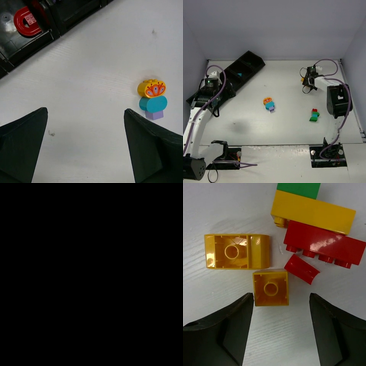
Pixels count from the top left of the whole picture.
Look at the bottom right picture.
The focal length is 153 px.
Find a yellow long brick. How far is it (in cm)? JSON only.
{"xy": [313, 211], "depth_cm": 11.5}
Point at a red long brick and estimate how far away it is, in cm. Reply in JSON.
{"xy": [325, 244], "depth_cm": 11.9}
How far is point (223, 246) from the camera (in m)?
0.138
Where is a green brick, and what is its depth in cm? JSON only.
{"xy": [298, 189], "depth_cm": 11.3}
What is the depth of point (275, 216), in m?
0.119
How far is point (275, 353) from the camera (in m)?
0.173
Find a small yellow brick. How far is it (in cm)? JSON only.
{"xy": [270, 288], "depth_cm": 14.1}
